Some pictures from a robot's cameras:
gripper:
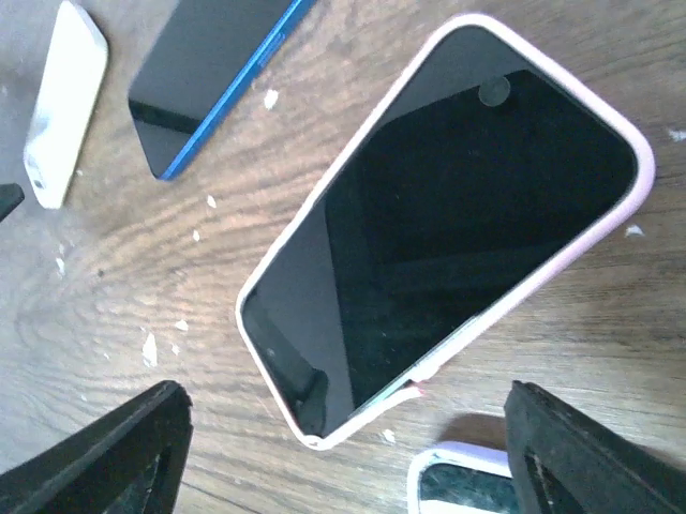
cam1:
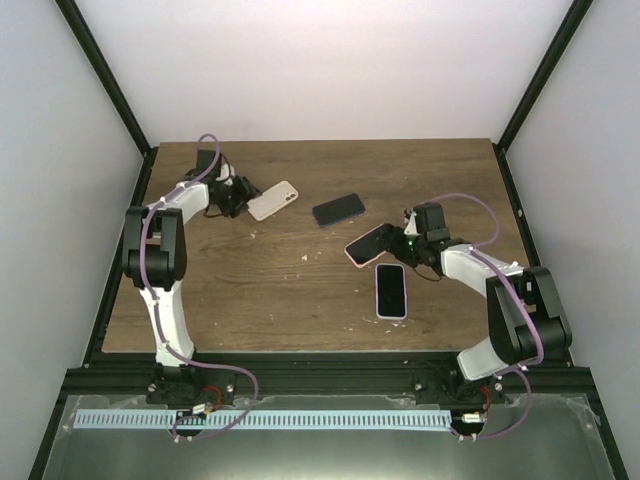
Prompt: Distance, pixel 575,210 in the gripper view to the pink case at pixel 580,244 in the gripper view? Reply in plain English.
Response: The real-world distance between pixel 575,210 in the gripper view and the pink case at pixel 580,244 in the gripper view is approximately 0.9 cm.

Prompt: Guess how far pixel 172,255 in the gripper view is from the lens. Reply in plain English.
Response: Seen from the camera, pixel 172,255 in the gripper view lies at a depth of 24.6 cm.

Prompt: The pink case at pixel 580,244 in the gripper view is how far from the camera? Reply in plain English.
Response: The pink case at pixel 580,244 in the gripper view lies at roughly 10.8 cm from the camera.

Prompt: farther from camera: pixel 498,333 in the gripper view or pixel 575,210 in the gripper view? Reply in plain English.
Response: Ranking pixel 498,333 in the gripper view and pixel 575,210 in the gripper view by depth, the farther comes out as pixel 498,333 in the gripper view.

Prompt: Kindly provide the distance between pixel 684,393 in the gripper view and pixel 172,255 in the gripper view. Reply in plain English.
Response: The vector from pixel 684,393 in the gripper view to pixel 172,255 in the gripper view has a length of 23.6 cm.

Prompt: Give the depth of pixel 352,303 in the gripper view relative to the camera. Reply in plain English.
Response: Pixel 352,303 in the gripper view has a depth from the camera of 15.2 cm.

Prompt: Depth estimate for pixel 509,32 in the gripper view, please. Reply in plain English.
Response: From where the picture was taken, pixel 509,32 in the gripper view is about 11.8 cm away.

